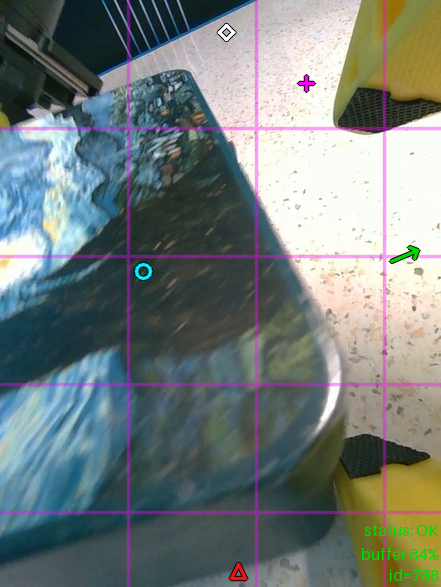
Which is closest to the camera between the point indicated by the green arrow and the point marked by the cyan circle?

The point marked by the cyan circle

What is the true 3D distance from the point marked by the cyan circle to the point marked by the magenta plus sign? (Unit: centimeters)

About 26.3 centimetres

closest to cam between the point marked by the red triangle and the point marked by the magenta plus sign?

The point marked by the red triangle

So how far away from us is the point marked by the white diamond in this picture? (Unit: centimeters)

About 44.9 centimetres

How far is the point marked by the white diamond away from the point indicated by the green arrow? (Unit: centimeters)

About 44.7 centimetres

